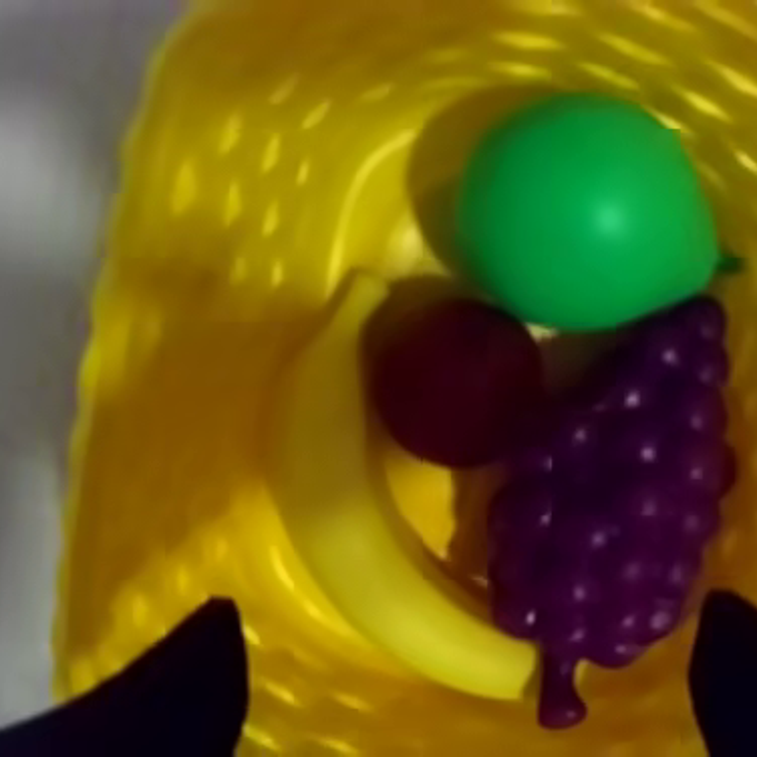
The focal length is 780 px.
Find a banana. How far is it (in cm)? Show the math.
Position in the image: (401, 602)
Endpoints: (310, 342), (447, 684)
Size in the image = sqrt((447 - 310)^2 + (684 - 342)^2) = 368 px
Actual size: about 11.6 cm
Distance from the camera = focal length * actual size / size in the image = 780 * 11.6 / 368 = 24.6 cm
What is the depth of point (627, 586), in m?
0.212
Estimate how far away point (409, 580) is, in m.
0.233
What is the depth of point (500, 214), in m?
0.195
